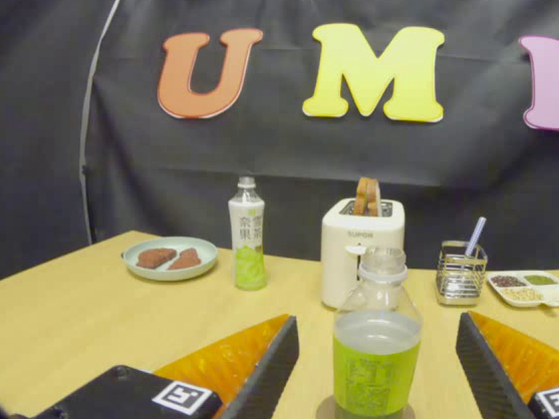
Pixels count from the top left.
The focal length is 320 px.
<question>Would pixel (390, 202) be farther from the viewpoint than pixel (316, 60)? True or false?</question>
<answer>False</answer>
<question>How distant is the white divided dish at (532, 288) from pixel (308, 335)?</question>
<answer>41.6 centimeters</answer>
<question>What's the camera depth reading for pixel (318, 344)?</question>
<answer>39.4 centimeters</answer>
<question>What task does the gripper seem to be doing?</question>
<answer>It seems to be picking up or setting down a clear bottle with a green label on the table.</answer>
<question>Could you figure out which of the white divided dish at (532, 288) and pixel (521, 56) is farther away?</question>
<answer>Pixel (521, 56)</answer>
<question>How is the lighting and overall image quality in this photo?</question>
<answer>The scene is brightly and evenly lit, though the image is a little soft.</answer>
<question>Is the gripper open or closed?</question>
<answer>It is open.</answer>
